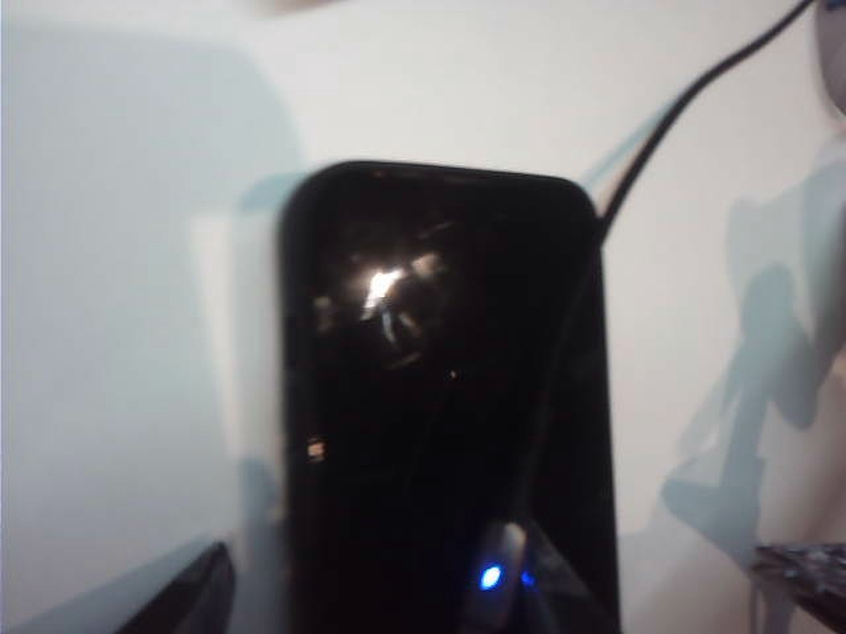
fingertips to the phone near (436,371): 1.5 in.
